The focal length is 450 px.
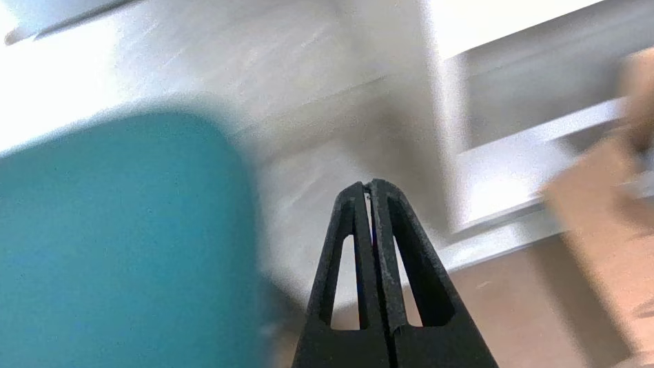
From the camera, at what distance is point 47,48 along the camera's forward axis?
6.398 feet

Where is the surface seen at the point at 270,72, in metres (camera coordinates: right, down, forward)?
(-0.175, -0.342, 1.404)

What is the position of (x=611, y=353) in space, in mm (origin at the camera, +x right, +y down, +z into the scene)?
(436, 260, 650)

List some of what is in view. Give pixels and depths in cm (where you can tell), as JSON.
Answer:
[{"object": "cardboard box", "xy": [644, 258], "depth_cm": 55.5}, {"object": "teal stool", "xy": [66, 286]}]

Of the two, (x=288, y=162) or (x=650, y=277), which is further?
(x=288, y=162)

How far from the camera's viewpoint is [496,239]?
82.0cm

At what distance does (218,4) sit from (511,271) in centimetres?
151.1

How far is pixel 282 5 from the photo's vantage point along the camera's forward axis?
1630 mm

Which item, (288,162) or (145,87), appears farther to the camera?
(145,87)

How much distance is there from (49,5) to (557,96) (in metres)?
2.071

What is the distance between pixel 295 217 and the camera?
990 mm

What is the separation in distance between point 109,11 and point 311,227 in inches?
64.17

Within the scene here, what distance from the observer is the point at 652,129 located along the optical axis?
633mm

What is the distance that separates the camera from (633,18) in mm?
925

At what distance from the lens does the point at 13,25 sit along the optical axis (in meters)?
2.035

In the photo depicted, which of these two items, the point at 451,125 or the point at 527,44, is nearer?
the point at 451,125

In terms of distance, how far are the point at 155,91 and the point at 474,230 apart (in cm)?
115.4

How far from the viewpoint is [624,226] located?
1.946 feet
